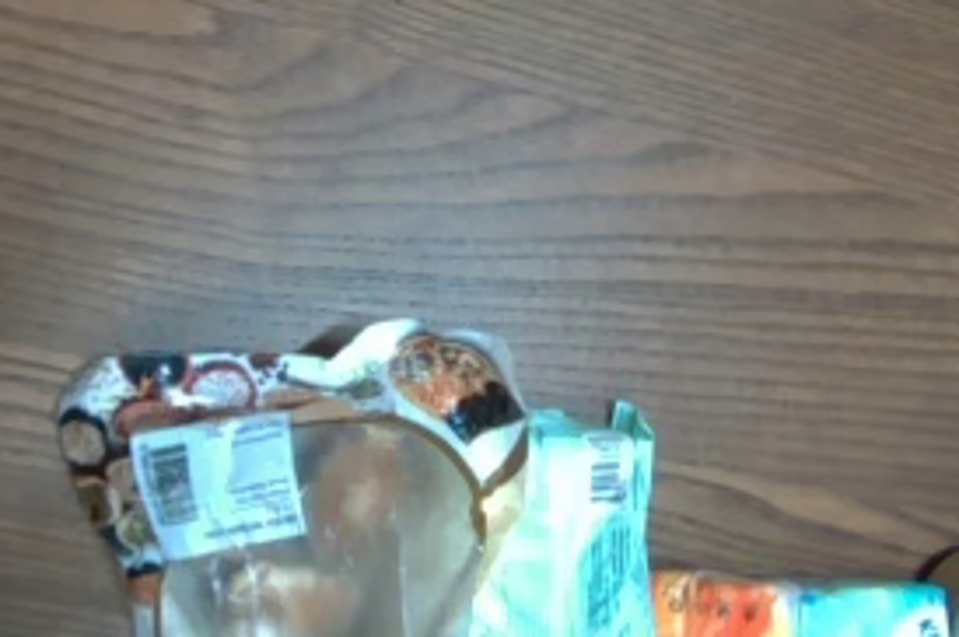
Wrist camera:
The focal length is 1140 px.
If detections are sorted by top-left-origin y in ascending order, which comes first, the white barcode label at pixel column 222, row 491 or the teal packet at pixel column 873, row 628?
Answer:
The white barcode label.
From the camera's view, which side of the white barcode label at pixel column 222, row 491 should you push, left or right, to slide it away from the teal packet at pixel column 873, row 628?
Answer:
Right.
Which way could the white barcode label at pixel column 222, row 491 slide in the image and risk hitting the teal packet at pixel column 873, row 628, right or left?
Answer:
Right.
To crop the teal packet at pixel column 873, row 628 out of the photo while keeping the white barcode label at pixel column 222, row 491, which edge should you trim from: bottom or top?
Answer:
Bottom.
